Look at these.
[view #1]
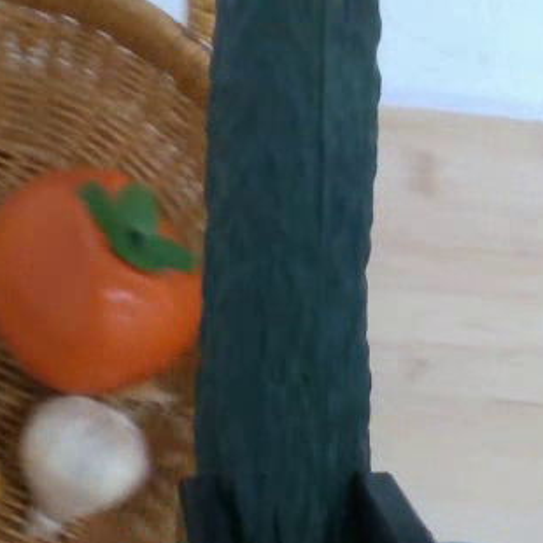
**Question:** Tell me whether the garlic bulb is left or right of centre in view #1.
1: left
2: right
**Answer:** 1

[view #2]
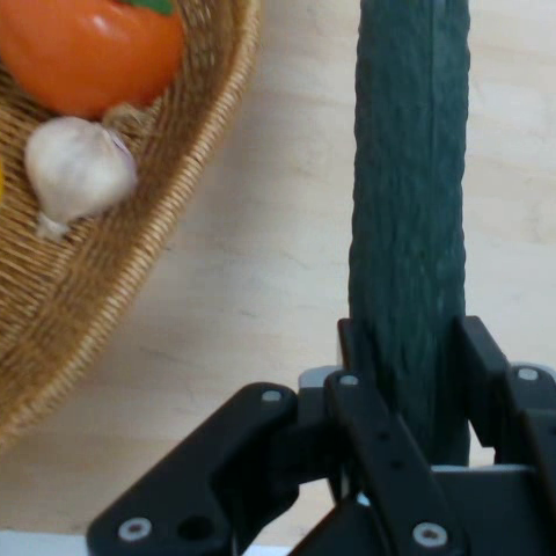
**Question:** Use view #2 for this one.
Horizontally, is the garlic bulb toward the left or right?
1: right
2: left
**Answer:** 2

